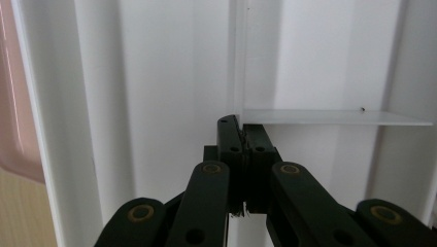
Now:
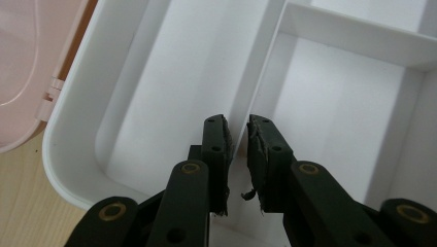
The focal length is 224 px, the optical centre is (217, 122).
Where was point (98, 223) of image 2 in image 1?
on the gripper
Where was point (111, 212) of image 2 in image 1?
on the gripper
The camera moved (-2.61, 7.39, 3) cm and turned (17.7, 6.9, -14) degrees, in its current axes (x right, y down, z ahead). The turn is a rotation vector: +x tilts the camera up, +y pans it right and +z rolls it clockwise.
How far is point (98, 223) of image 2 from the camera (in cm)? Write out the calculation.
In image 1: it moves with the camera, so can't triangulate
Depth by eye ~ 5.3 cm
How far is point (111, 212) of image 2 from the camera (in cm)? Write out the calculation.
In image 1: it moves with the camera, so can't triangulate
Depth by eye ~ 5.7 cm
